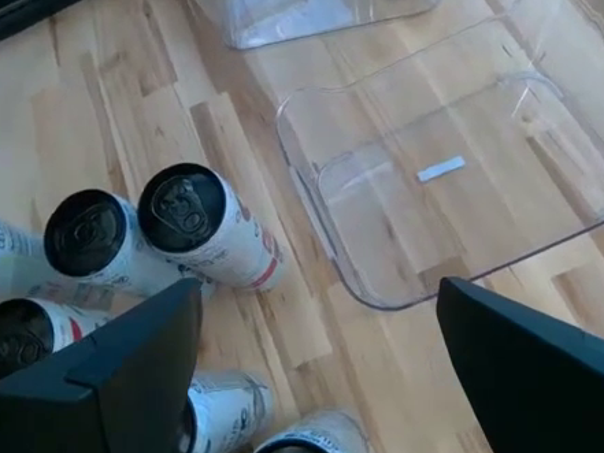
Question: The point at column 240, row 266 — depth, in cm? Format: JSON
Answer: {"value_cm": 30.2}

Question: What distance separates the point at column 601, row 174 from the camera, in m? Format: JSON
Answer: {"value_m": 0.368}

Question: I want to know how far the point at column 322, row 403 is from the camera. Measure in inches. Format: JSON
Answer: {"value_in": 14.0}

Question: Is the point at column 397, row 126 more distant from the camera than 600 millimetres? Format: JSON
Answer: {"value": false}

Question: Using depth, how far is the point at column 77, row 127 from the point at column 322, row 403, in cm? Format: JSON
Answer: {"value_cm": 38.3}

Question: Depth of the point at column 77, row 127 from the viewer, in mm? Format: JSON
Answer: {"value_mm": 476}

